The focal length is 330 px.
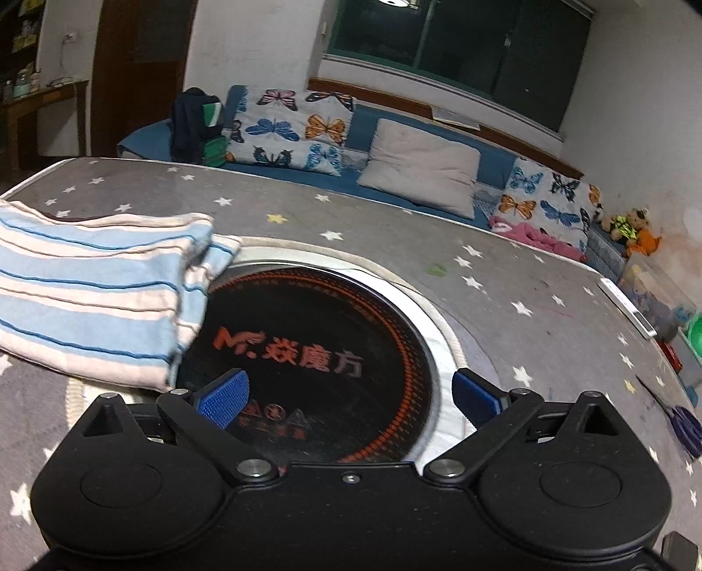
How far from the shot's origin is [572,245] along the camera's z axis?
4.863 feet

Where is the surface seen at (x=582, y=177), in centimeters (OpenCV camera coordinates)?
(171.9, -85.9, 188.1)

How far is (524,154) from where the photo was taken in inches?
68.61

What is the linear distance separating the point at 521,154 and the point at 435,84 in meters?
0.795

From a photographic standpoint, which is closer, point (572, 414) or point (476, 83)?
point (572, 414)

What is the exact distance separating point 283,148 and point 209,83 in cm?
79.9

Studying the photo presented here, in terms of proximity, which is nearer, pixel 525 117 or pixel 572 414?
pixel 572 414

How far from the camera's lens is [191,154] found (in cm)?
114.6

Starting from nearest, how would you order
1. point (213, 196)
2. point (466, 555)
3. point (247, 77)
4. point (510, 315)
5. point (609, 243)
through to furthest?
point (466, 555), point (510, 315), point (213, 196), point (609, 243), point (247, 77)

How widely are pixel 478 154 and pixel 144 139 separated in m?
1.633

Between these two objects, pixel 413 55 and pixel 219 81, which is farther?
pixel 413 55

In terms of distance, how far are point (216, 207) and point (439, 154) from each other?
4.703 feet

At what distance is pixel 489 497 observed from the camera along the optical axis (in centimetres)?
4.5

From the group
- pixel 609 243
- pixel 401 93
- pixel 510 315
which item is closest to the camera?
pixel 510 315

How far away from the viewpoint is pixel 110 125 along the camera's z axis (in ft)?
5.824

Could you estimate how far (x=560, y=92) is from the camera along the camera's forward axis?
1977mm

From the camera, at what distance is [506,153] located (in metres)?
1.600

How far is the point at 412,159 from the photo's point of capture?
5.010ft

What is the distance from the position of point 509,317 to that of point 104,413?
13.88 inches

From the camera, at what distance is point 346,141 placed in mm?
1600

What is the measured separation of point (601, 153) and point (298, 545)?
269.1 centimetres

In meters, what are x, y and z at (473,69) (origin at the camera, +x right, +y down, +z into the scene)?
(0.954, -1.753, 2.005)

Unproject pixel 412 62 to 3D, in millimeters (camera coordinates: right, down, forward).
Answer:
(462, -1750, 2019)
